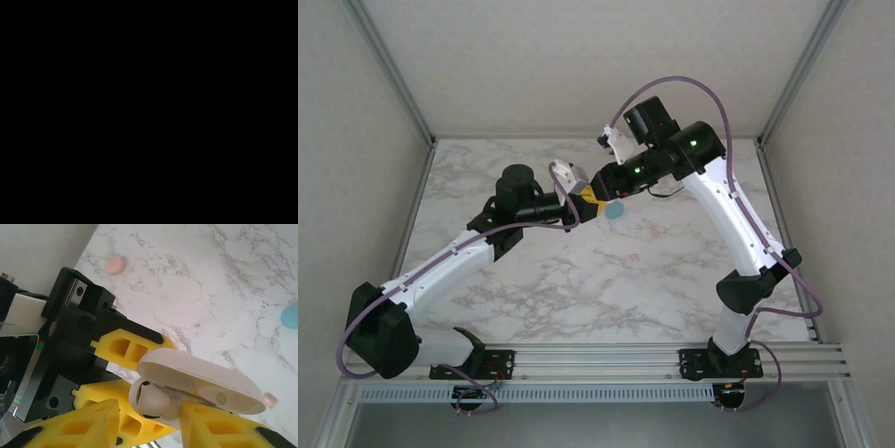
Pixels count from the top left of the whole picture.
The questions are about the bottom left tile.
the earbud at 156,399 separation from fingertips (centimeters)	0.5
